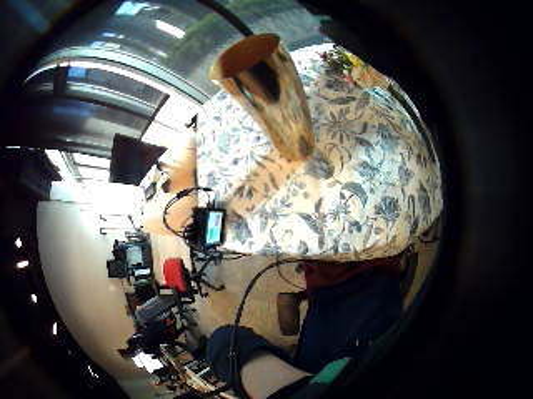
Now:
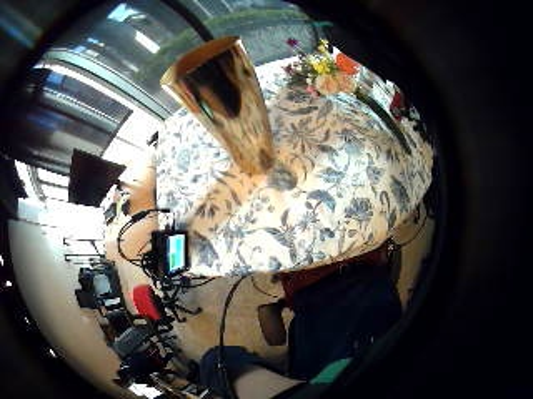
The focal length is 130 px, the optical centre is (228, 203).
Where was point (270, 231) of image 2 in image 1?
[303, 217]
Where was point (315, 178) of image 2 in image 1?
[351, 170]
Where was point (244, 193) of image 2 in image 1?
[281, 178]
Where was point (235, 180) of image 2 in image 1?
[274, 164]
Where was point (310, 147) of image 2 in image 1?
[348, 138]
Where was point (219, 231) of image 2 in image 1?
[255, 212]
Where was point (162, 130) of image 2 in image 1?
[201, 114]
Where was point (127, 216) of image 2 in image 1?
[167, 194]
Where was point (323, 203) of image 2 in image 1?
[356, 196]
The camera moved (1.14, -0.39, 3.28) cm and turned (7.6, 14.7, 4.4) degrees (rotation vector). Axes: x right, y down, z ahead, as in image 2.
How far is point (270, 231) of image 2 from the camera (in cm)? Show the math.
Same point in image 1: (303, 217)
Lens distortion: too large to triangulate
Depth by eye ≈ 34.0 cm
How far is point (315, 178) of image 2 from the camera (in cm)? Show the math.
Same point in image 1: (351, 170)
Lens distortion: too large to triangulate
Depth by eye ≈ 31.4 cm
